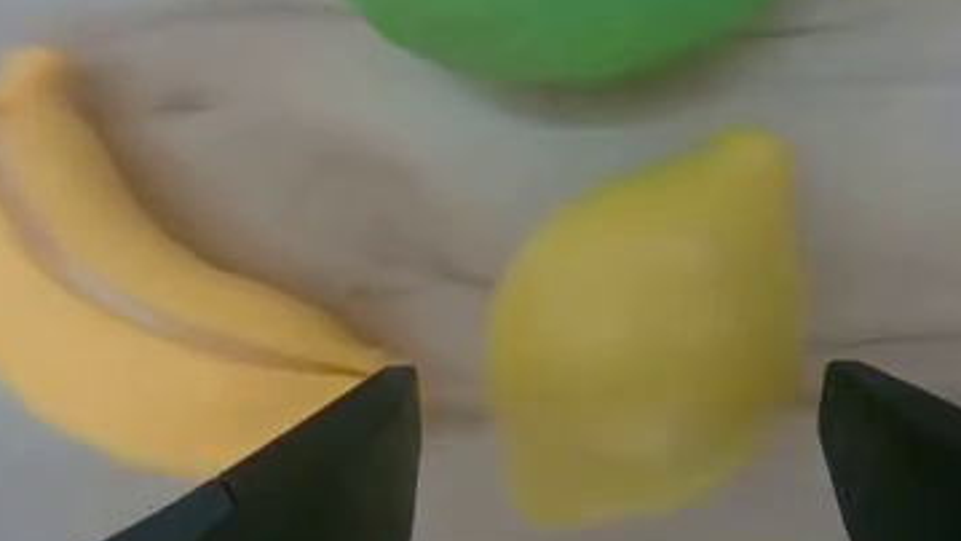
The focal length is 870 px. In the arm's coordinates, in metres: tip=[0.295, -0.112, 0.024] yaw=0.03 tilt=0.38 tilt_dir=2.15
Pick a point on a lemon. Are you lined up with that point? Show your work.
Lemon: at (651, 320)
Spot straight below the gripper: (629, 390)
Offset right in the image ≈ 0.002 m
Offset up in the image ≈ 0.009 m
Image right, in the arm's axes = (cos(yaw), sin(yaw)) = (cos(0.03), sin(0.03)) = (1.000, 0.030)
Image up, in the arm's axes = (-sin(yaw), cos(yaw)) = (-0.030, 1.000)
Move = offset right × image right + offset up × image up = 0.002 × (1.000, 0.030) + 0.009 × (-0.030, 1.000) = (0.002, 0.009) m
Goal = tip + move = (0.295, -0.112) + (0.002, 0.009) = (0.297, -0.103) m
Distance to move = √(0.002² + 0.009²) = 0.009 m
Lined up (within 0.02 m)? 0.009 < 0.02, so yes
